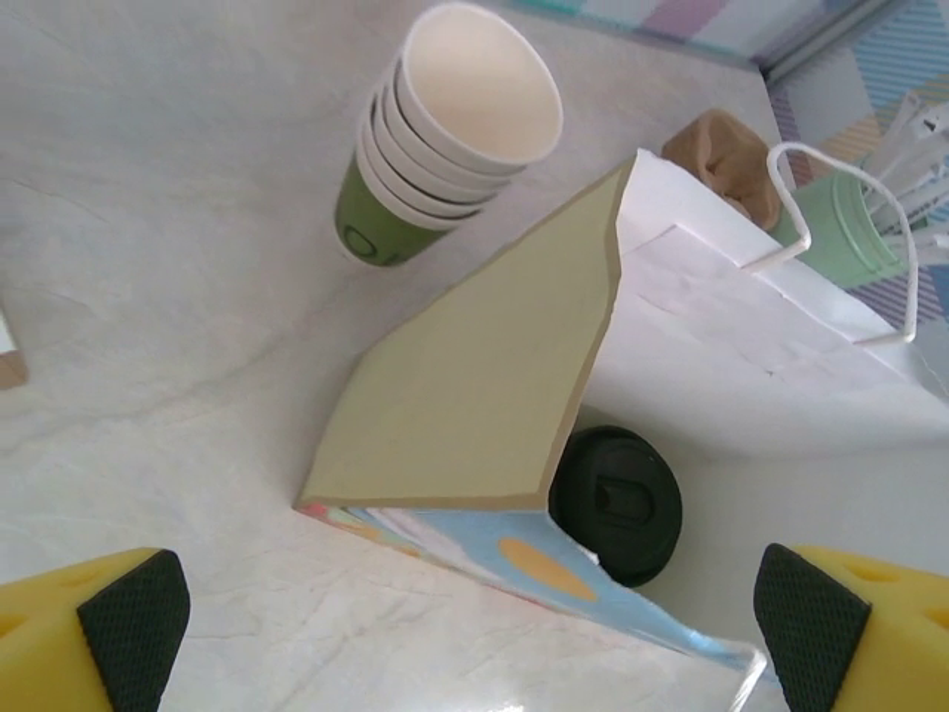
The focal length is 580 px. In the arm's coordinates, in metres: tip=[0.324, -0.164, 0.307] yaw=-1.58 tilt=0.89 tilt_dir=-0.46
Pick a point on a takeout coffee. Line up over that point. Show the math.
Takeout coffee: pixel (616, 503)
Going straight down, the gripper lands at: (230, 558)
Error right in the image: about 0.177 m
Error up in the image: about 0.028 m
Image right, in the arm's axes = (cos(yaw), sin(yaw)) = (cos(-1.58), sin(-1.58)) = (-0.009, -1.000)
Image up, in the arm's axes = (-sin(yaw), cos(yaw)) = (1.000, -0.009)
Move = error right * image right + error up * image up = 0.177 * (-0.009, -1.000) + 0.028 * (1.000, -0.009) = (0.026, -0.177) m
New position = tip + move = (0.324, -0.164) + (0.026, -0.177) = (0.350, -0.341) m
Length of the move = sqrt(0.026^2 + (-0.177)^2) = 0.179 m
Lined up already (within 0.02 m)? 0.179 >= 0.02, so no
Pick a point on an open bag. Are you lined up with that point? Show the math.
Open bag: pixel (476, 373)
Going straight down, the gripper lands at: (230, 558)
Error right in the image: about 0.045 m
Error up in the image: about 0.061 m
Image right, in the arm's axes = (cos(yaw), sin(yaw)) = (cos(-1.58), sin(-1.58)) = (-0.009, -1.000)
Image up, in the arm's axes = (-sin(yaw), cos(yaw)) = (1.000, -0.009)
Move = error right * image right + error up * image up = 0.045 * (-0.009, -1.000) + 0.061 * (1.000, -0.009) = (0.061, -0.046) m
New position = tip + move = (0.324, -0.164) + (0.061, -0.046) = (0.385, -0.210) m
Length of the move = sqrt(0.061^2 + (-0.046)^2) = 0.076 m
Lined up (within 0.02 m)? 0.076 >= 0.02, so no
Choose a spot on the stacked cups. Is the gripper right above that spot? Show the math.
Stacked cups: pixel (445, 132)
Going straight down, the gripper lands at: (230, 558)
Error right in the image: about 0.048 m
Error up in the image: about 0.183 m
Image right, in the arm's axes = (cos(yaw), sin(yaw)) = (cos(-1.58), sin(-1.58)) = (-0.009, -1.000)
Image up, in the arm's axes = (-sin(yaw), cos(yaw)) = (1.000, -0.009)
Move = error right * image right + error up * image up = 0.048 * (-0.009, -1.000) + 0.183 * (1.000, -0.009) = (0.183, -0.050) m
New position = tip + move = (0.324, -0.164) + (0.183, -0.050) = (0.507, -0.214) m
Length of the move = sqrt(0.183^2 + (-0.050)^2) = 0.190 m
Lined up (within 0.02 m)? 0.190 >= 0.02, so no
